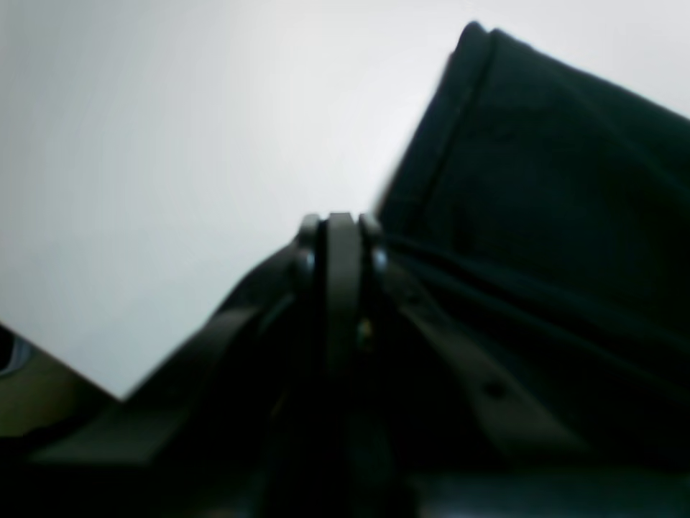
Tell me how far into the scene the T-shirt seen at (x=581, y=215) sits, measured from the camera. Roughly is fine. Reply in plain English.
166 millimetres, roughly.
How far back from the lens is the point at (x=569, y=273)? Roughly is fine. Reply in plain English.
161 millimetres.
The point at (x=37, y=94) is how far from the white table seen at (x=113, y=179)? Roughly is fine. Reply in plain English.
I get 53 millimetres.
